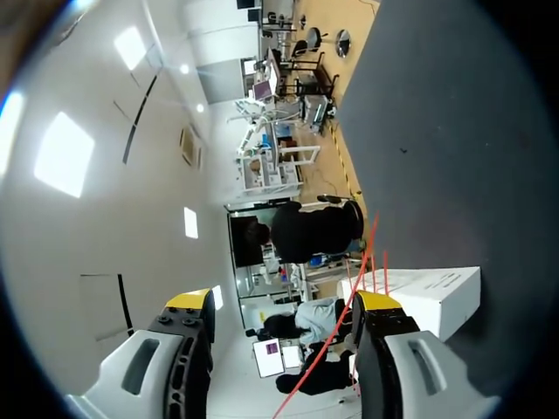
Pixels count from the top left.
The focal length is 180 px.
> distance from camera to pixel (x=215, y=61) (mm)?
Estimated at 3425 mm.
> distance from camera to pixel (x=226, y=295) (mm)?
Estimated at 4971 mm.
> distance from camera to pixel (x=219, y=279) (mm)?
Estimated at 4689 mm.
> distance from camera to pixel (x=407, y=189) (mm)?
Estimated at 283 mm.
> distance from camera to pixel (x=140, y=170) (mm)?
Estimated at 1855 mm.
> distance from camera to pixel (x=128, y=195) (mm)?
Estimated at 1608 mm.
